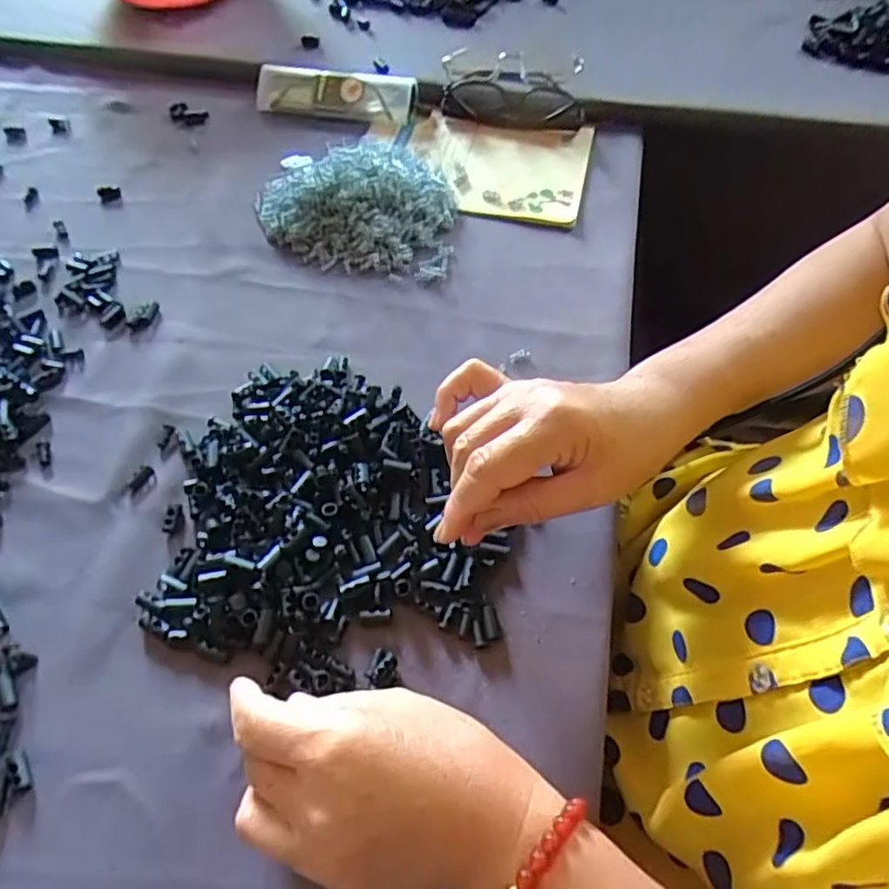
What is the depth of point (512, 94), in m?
0.572
